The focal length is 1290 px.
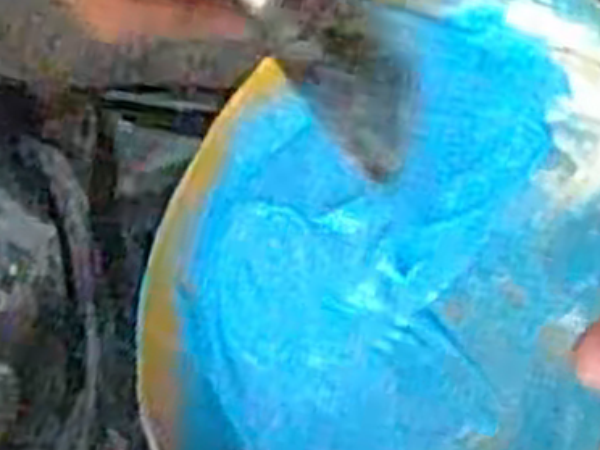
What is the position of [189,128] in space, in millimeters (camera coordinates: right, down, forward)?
(-40, -35, 472)

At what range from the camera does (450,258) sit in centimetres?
42.2

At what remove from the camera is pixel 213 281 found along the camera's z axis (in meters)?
0.449

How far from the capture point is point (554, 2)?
1.289 feet

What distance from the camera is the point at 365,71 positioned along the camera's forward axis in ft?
1.367

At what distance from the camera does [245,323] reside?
44.3 cm

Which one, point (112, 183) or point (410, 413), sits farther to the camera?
point (112, 183)

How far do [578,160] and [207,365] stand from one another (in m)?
0.143

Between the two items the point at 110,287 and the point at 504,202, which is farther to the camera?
the point at 110,287

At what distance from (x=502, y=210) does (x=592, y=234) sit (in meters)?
0.036

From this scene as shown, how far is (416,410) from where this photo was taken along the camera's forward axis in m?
0.411

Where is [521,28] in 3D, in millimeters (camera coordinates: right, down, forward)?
(74, -66, 425)

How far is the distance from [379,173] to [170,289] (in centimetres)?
8.8

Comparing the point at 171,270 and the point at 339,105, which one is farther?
the point at 171,270

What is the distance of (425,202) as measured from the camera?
1.406 ft

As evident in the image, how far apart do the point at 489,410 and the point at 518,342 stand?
0.075 ft

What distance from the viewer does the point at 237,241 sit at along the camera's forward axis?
0.450 m

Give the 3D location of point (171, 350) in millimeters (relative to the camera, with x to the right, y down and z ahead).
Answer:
(-43, 43, 445)

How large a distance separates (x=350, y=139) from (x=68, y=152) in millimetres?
114

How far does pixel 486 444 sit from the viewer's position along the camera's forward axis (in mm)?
392

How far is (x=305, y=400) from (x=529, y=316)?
82 millimetres
